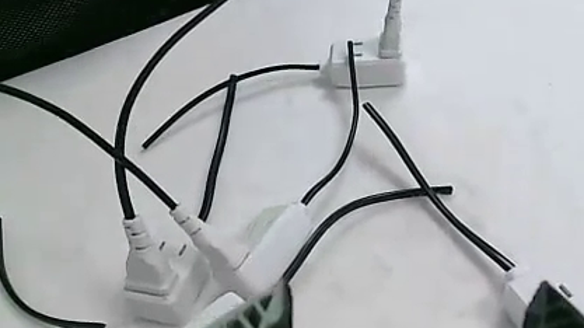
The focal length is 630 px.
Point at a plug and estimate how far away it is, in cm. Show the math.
Position in the image: (167, 278)
Endpoints: (126, 270), (209, 270)
Span in the image = 209 - 126 = 83 px
Real span ≈ 4.2 cm
Distance = focal length * real span / span in the image = 630 * 4.2 / 83 = 31.9 cm
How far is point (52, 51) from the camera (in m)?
0.568
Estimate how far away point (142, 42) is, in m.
0.522
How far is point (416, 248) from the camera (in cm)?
34.5
